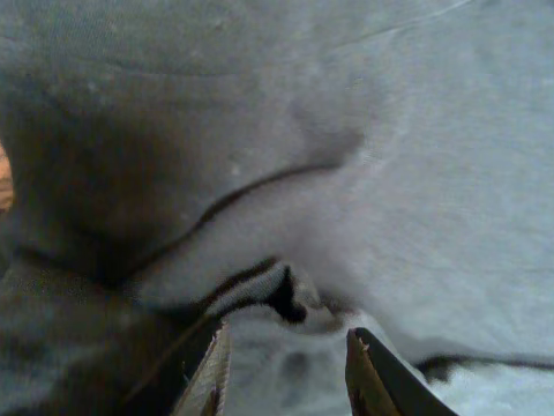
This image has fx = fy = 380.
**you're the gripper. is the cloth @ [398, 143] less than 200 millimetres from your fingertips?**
yes

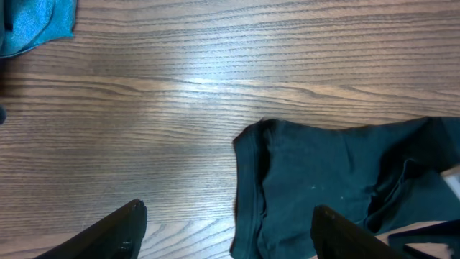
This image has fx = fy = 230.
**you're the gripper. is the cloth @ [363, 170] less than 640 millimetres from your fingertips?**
yes

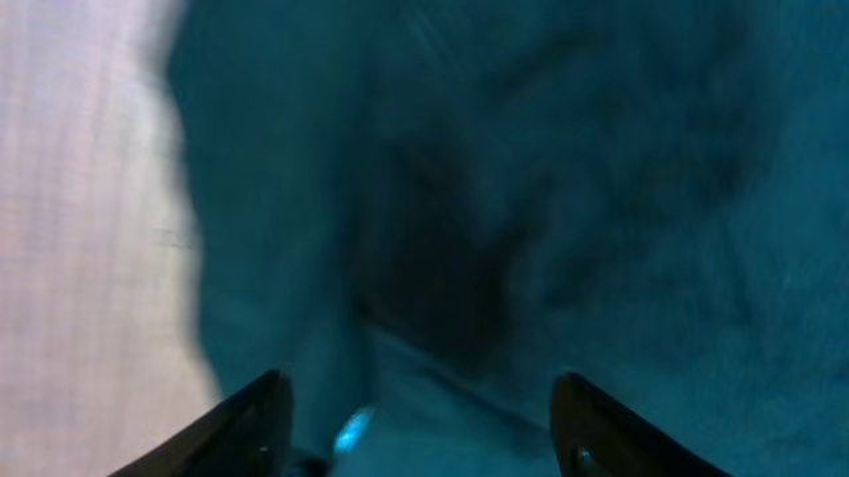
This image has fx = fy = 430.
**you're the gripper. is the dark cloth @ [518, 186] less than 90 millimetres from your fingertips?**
yes

